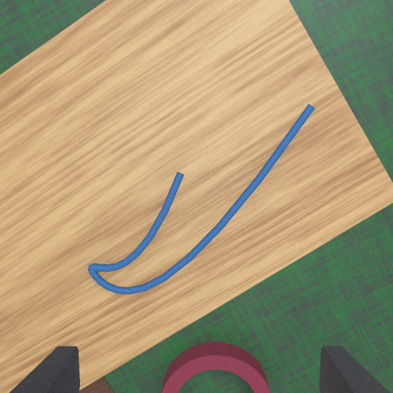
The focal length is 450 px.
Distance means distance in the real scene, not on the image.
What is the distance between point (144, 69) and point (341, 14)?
0.17 meters

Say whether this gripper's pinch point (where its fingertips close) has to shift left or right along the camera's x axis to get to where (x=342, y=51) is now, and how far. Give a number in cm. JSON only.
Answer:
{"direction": "right", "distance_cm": 12.2}

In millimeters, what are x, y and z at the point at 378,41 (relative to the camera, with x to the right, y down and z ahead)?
(153, -131, 376)

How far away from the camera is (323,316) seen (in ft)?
1.39

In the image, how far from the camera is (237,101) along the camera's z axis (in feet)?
1.27

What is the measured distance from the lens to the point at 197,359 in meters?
0.41

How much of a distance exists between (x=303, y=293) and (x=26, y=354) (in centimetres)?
27.2

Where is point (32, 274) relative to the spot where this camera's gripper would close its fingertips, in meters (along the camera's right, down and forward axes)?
(-0.153, 0.025, 0.292)

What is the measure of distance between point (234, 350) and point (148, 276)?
0.11m

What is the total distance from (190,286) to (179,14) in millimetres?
241

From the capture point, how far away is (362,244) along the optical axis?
0.41 metres

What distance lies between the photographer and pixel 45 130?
39.2 cm

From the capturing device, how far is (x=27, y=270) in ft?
1.37

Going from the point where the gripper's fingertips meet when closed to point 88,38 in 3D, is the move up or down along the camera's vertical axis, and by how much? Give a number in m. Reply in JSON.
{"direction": "up", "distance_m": 0.181}

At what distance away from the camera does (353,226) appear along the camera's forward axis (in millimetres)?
407

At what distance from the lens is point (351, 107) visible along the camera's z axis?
387mm

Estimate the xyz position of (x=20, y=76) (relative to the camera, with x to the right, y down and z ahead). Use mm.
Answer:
(-150, -103, 383)

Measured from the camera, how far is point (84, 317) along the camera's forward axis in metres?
0.42

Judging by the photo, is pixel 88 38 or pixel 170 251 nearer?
pixel 88 38

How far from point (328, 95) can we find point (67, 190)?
244 millimetres

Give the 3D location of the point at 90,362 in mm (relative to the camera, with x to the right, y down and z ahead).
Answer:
(-102, 160, 434)

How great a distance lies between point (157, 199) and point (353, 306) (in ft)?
0.69

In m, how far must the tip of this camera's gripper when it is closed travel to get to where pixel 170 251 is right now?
0.29

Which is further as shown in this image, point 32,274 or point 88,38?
point 32,274
